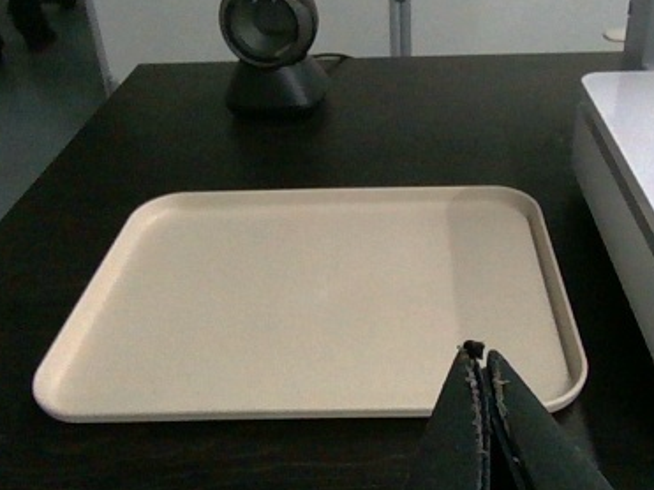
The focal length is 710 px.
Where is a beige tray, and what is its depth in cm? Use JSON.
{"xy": [261, 304], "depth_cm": 45.7}
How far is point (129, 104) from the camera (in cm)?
73.6
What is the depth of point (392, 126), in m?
0.685
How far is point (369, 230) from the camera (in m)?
0.524
